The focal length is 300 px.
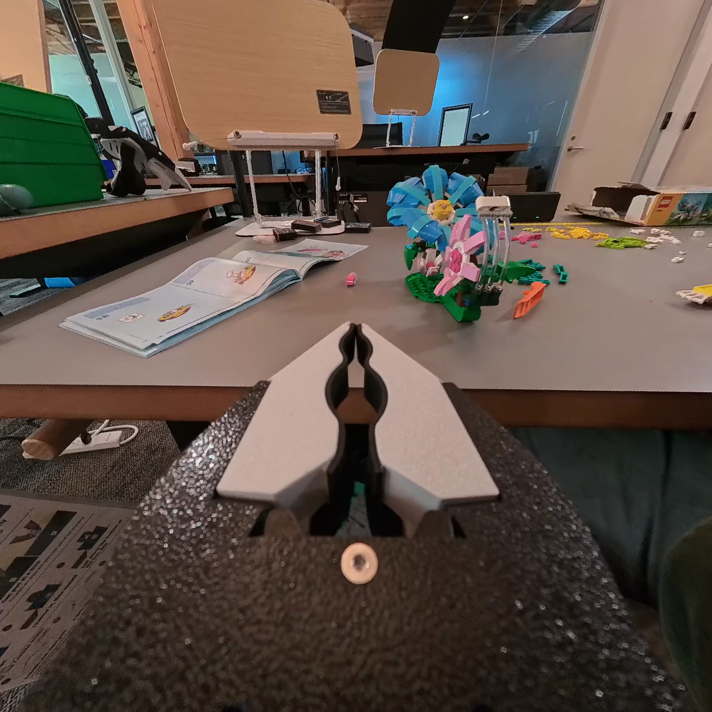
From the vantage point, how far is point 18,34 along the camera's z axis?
0.54 m

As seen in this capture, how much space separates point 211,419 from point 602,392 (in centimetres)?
25.1

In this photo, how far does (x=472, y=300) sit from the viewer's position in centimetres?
22.8

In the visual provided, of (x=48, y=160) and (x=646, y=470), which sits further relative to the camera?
(x=48, y=160)

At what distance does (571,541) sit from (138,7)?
337.4cm

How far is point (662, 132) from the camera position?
3.27 m

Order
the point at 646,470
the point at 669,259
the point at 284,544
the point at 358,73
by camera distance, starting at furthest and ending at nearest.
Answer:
1. the point at 358,73
2. the point at 669,259
3. the point at 646,470
4. the point at 284,544

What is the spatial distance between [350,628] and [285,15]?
818mm

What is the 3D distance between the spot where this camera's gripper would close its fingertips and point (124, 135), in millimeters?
709

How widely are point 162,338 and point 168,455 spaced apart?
3.427ft

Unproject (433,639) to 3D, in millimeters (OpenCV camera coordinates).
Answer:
(11, 40, 42)

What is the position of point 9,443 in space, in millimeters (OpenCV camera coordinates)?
(-1269, 320, 1095)

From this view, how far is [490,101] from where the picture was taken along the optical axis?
3306 millimetres

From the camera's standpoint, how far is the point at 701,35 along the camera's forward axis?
112.93 inches

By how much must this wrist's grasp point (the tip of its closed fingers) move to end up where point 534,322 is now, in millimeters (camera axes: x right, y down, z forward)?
(156, -14, 109)

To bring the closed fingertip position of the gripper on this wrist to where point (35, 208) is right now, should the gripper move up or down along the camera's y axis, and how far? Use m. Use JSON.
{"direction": "up", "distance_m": 0.177}

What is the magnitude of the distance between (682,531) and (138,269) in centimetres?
66.3

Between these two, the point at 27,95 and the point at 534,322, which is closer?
the point at 534,322

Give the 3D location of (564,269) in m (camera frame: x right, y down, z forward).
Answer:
(0.272, -0.113, 0.389)

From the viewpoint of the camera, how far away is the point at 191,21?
0.48 m

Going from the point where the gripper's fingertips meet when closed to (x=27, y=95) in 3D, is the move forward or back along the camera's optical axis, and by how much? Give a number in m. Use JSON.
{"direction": "forward", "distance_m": 0.233}

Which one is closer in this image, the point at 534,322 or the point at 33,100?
the point at 534,322

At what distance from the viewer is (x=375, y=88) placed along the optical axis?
1447 millimetres

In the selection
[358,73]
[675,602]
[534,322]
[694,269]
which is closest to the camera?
[675,602]

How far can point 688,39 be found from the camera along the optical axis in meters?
2.95

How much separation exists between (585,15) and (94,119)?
464.1 cm

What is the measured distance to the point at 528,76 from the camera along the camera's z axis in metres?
3.18
